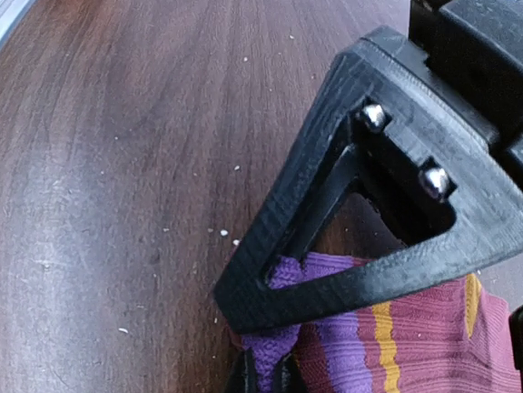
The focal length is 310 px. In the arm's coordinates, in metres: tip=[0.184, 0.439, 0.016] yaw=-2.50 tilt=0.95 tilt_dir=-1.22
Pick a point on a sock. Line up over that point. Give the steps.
Sock: pixel (429, 353)
Where the gripper would land: (265, 364)
Gap right in the image ≈ 0.085 m
Gap up in the image ≈ -0.005 m (as if seen from straight overhead; perspective puts the point's pixel above the landing spot)
Image right, in the arm's axes = (cos(yaw), sin(yaw)) = (cos(-2.50), sin(-2.50)) = (-0.801, -0.598)
Image up, in the arm's axes = (-sin(yaw), cos(yaw)) = (0.598, -0.801)
Move = gap right × image right + gap up × image up = 0.085 × (-0.801, -0.598) + (-0.005) × (0.598, -0.801) = (-0.071, -0.047) m
New position = tip + move = (0.184, 0.439) + (-0.071, -0.047) = (0.113, 0.392) m
Length of the move = √((-0.071)² + (-0.047)²) = 0.085 m
Lined up before the move (within 0.02 m)? 0.085 ≥ 0.02, so no
